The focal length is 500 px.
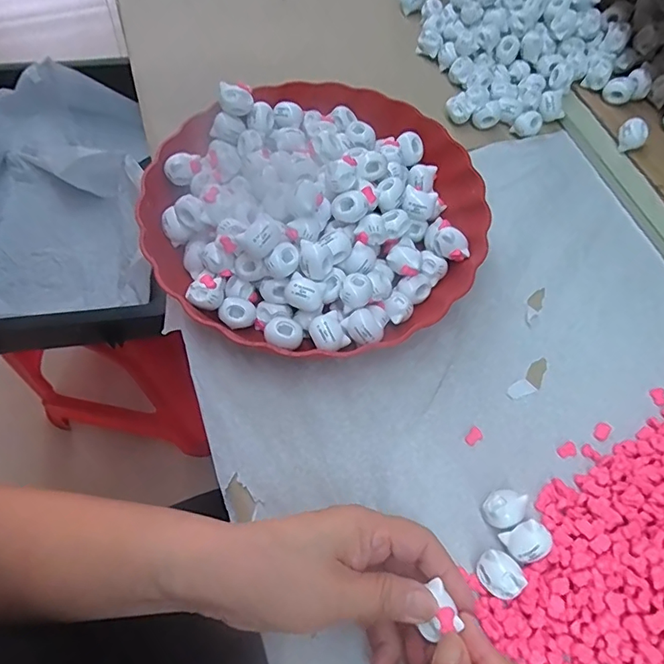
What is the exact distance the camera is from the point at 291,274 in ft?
1.091

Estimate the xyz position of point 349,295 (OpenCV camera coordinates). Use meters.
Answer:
(0.012, -0.024, 0.321)

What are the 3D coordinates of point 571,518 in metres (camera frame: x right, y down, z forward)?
(0.143, 0.111, 0.295)

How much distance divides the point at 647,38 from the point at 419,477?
46.2cm

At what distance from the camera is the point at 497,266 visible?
0.391 m

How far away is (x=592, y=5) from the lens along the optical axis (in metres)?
0.469

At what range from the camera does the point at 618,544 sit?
0.282m

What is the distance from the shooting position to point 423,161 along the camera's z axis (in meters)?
0.408

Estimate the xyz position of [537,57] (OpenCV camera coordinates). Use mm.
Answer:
(199, -266, 481)

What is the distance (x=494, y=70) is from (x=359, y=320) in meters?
0.327

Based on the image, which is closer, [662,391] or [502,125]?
[662,391]

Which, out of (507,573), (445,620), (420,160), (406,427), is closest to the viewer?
(445,620)

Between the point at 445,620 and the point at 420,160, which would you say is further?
the point at 420,160

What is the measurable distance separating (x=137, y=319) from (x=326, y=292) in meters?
0.320

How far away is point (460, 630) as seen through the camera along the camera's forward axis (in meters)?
0.238

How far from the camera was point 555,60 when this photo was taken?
476 millimetres

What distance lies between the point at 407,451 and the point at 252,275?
0.516 ft

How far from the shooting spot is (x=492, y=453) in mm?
325

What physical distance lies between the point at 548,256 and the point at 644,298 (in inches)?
3.08

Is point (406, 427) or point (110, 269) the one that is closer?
point (406, 427)

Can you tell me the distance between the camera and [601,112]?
0.469 m

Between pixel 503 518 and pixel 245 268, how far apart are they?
8.98 inches

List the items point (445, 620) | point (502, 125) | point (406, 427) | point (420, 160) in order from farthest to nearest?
point (502, 125)
point (420, 160)
point (406, 427)
point (445, 620)
